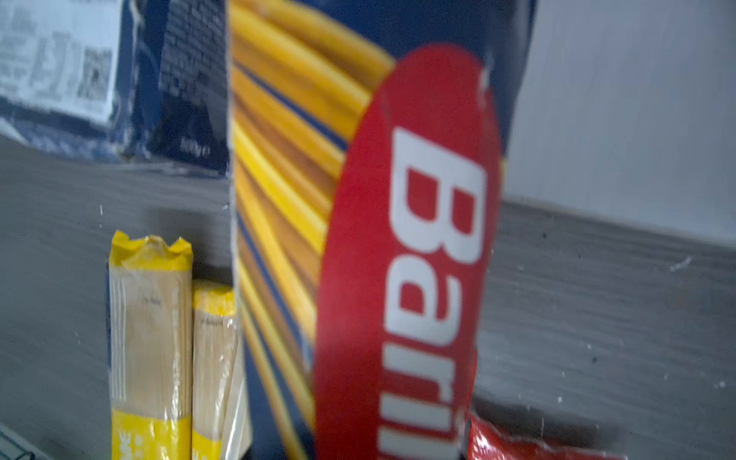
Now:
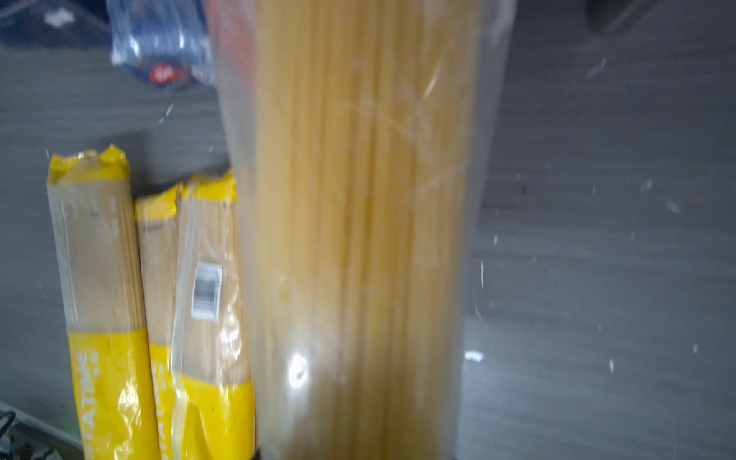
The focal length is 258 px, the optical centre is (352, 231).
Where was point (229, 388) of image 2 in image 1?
out of view
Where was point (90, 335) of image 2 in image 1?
[135, 417]
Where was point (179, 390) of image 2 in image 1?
out of view
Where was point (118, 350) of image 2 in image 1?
[163, 436]
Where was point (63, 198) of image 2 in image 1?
[126, 281]
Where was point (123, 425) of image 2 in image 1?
out of view
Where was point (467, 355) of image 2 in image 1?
out of view
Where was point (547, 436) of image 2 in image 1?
out of view
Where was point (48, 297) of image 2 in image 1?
[82, 346]
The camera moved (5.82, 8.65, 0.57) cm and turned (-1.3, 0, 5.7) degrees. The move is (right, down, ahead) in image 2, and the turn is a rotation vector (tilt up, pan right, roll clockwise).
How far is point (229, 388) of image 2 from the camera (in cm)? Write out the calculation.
In image 1: out of view, so can't triangulate
Depth by eye ≈ 19.3 cm
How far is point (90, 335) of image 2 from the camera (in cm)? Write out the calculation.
In image 1: (135, 417)
Lens distortion: small, but non-square pixels can throw off triangulation
Depth by eye ≈ 23.9 cm
